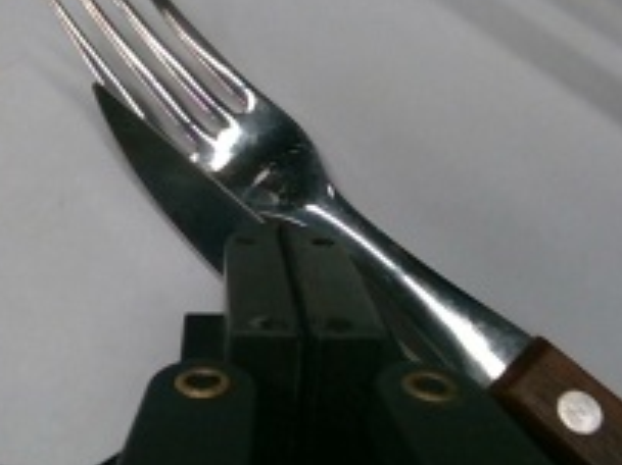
[request] what's the real distance the fork located at (x=237, y=136) to pixel (x=344, y=133)
No need to be exact.
[reply] Roughly 0.02m
[request] From this vantage point, how far off is pixel (x=44, y=203)? No need to be exact.
[reply] Roughly 0.12m
[request] Please tell me the depth of the fork located at (x=237, y=136) as seen from the camera. No need to be exact.
[reply] Roughly 0.13m
[request] closer one? pixel (x=510, y=334) / pixel (x=592, y=249)
[reply] Pixel (x=510, y=334)
[request] Pixel (x=335, y=84) and pixel (x=510, y=334): distance? No need to be exact.
[reply] Roughly 0.06m
[request] How far away does pixel (x=335, y=84) sit from the point where this was shot? No need to be exact.
[reply] Roughly 0.13m
[request] What's the distance to pixel (x=605, y=166) from the camera position? No need to be exact.
[reply] Roughly 0.13m
[request] how far away is pixel (x=344, y=133) from the camera in this shot
No need to be exact.
[reply] Roughly 0.13m
